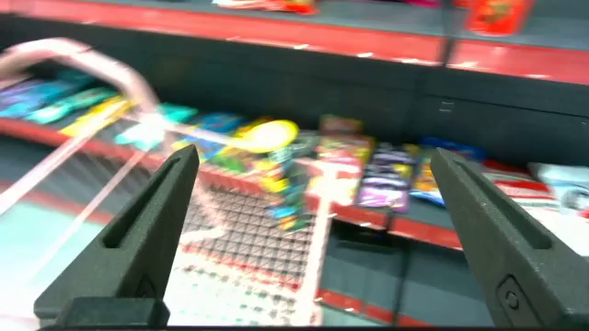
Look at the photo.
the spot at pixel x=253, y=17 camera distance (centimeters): 51.4
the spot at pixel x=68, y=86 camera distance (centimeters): 113.1
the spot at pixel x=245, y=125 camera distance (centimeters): 96.7
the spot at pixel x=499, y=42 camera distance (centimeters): 40.9
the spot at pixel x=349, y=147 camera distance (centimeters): 83.8
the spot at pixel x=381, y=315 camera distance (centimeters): 94.6
